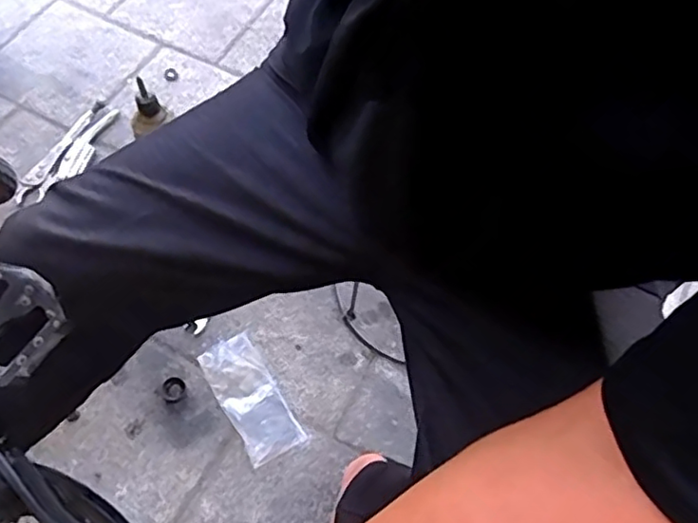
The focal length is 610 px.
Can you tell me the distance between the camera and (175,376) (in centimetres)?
85.2

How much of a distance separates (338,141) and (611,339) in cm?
22.3

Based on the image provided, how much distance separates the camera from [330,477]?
79.7 cm

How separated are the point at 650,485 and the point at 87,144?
1.00 m

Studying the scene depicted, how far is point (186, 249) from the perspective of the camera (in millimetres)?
511

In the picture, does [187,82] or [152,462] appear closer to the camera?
[152,462]

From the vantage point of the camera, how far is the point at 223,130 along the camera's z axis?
21.47 inches

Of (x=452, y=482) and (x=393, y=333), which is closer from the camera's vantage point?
(x=452, y=482)

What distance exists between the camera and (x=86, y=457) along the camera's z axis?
0.80 m

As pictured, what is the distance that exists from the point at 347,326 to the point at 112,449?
360mm

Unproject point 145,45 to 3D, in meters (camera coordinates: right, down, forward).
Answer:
(-0.379, -0.403, 1.148)

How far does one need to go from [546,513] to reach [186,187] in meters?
0.39

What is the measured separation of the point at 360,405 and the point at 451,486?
21.61 inches

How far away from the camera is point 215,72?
112.4 centimetres

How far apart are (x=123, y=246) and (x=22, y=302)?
0.09 metres

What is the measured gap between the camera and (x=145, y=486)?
780 mm

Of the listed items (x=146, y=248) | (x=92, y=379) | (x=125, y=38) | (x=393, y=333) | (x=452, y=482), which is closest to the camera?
(x=452, y=482)

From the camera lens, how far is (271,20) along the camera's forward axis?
1.16 m

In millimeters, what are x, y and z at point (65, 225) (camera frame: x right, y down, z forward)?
(-241, -31, 518)

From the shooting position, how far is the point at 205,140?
21.43 inches

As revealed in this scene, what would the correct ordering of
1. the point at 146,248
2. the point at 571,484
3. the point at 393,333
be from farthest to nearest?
1. the point at 393,333
2. the point at 146,248
3. the point at 571,484

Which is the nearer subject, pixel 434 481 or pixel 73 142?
pixel 434 481

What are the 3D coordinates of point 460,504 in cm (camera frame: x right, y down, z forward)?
(5.3, 11.6, 28.9)
